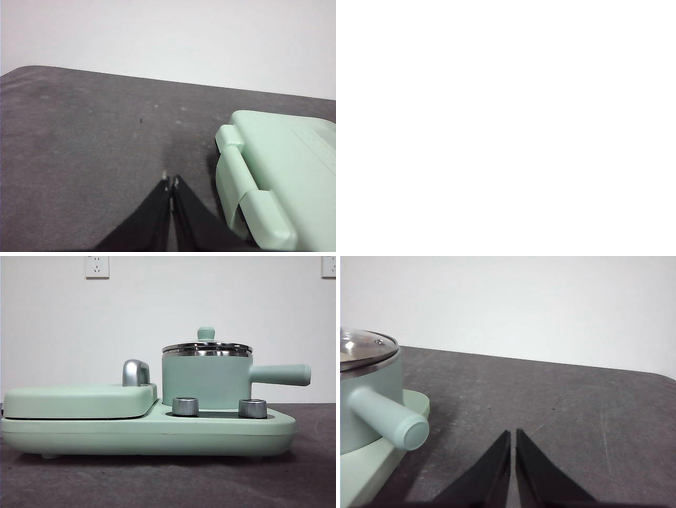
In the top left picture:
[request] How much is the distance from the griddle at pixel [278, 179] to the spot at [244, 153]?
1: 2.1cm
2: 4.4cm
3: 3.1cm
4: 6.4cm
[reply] 4: 6.4cm
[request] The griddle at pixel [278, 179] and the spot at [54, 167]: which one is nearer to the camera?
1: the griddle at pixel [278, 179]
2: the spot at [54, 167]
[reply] 1: the griddle at pixel [278, 179]
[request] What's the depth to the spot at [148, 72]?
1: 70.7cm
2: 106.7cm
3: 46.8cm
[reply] 1: 70.7cm
